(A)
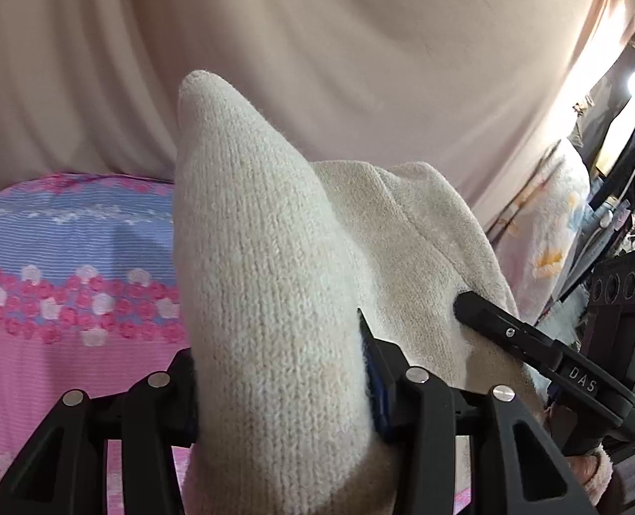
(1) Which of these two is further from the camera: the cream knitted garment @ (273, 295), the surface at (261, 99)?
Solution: the surface at (261, 99)
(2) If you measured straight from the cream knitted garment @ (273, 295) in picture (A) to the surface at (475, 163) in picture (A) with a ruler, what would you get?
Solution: 713mm
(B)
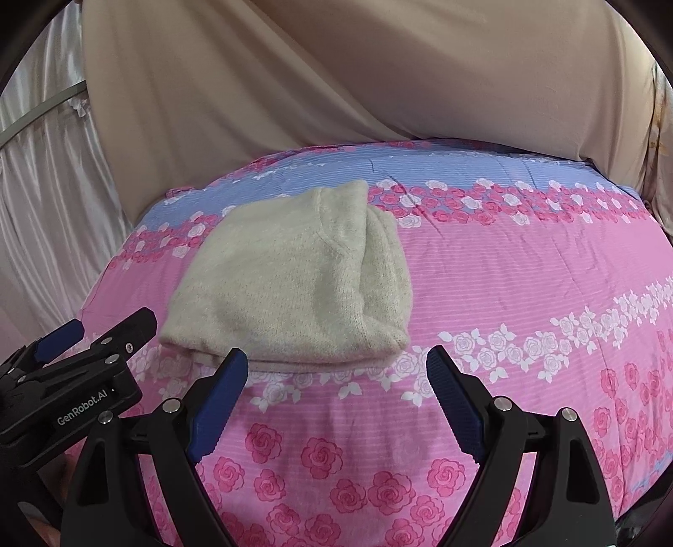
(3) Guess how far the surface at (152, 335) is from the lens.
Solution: 120mm
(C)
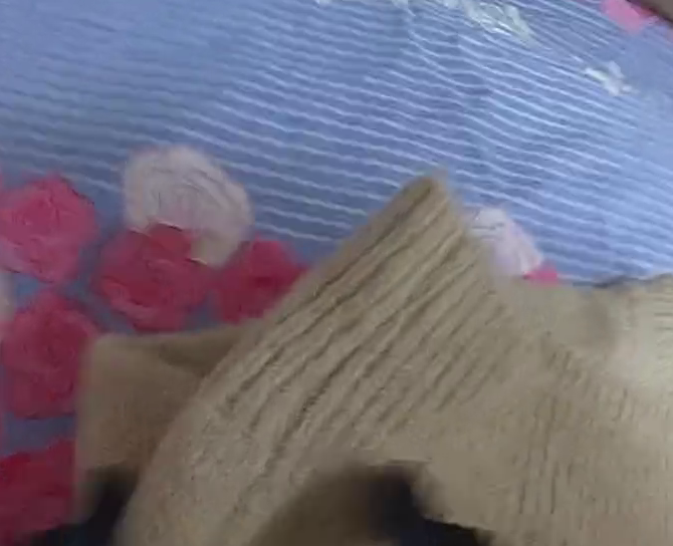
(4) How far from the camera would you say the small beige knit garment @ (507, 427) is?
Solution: 143mm
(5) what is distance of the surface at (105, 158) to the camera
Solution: 161mm
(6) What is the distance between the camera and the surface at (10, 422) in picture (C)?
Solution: 121mm
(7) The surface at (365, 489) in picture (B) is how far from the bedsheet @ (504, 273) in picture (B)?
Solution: 281mm
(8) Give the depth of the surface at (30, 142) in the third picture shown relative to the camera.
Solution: 156mm
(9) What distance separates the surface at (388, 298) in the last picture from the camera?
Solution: 147mm
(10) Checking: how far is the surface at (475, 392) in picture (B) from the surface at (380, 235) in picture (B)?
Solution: 192mm
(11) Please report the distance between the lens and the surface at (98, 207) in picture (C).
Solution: 153mm
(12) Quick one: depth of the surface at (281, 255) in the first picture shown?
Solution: 79mm
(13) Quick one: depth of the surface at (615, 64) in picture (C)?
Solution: 280mm
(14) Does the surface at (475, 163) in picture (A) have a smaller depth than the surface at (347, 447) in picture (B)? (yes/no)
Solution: no
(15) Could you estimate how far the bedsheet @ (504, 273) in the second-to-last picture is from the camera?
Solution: 276mm
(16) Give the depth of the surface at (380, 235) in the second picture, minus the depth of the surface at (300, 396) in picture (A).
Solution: 182mm
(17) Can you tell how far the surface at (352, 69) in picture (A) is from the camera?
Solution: 379mm
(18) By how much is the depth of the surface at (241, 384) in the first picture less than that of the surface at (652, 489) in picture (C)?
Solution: 82mm
